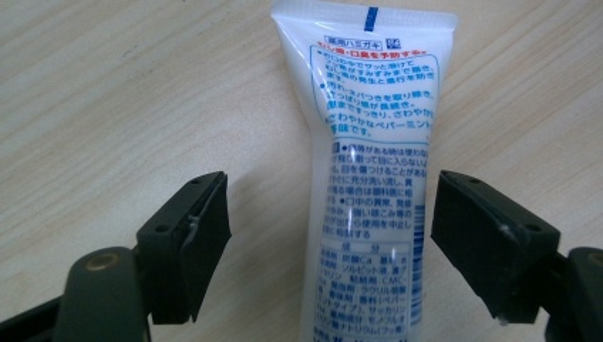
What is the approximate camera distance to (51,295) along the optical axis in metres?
0.12

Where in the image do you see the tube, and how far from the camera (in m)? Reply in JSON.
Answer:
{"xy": [370, 177], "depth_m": 0.096}

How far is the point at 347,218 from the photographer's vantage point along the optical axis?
0.10m

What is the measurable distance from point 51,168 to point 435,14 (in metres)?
0.16

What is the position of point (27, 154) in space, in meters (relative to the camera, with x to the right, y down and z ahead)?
(-0.103, -0.006, 0.115)

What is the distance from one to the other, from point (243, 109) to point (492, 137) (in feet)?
0.33

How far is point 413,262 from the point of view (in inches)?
3.58

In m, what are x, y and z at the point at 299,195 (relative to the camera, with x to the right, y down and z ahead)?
(-0.001, 0.010, 0.120)

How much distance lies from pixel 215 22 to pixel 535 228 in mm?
121

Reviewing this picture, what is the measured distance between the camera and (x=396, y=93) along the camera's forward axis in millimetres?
86

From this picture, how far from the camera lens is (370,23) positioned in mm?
93

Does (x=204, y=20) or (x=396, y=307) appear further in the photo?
(x=204, y=20)

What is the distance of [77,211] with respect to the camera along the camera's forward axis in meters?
0.12

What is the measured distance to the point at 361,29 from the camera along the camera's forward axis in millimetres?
92

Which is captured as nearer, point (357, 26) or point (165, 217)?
point (165, 217)

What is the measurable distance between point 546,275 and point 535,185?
74 mm

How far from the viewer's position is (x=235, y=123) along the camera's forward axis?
0.390ft

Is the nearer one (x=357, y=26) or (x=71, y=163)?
(x=357, y=26)
